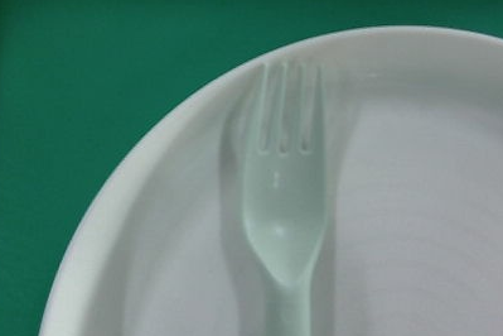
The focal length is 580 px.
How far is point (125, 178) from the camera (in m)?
0.149
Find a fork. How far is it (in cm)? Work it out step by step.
Location: (284, 212)
Edges: (245, 232), (324, 232)
Apparent span = 324 - 245 = 79 px
Physical span ≈ 2.2 cm
Distance = focal length * physical span / apparent span = 580 * 2.2 / 79 = 16.2 cm
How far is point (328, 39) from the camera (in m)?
0.154
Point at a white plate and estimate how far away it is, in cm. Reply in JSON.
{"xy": [494, 269], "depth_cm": 16.1}
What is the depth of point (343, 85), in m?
0.160
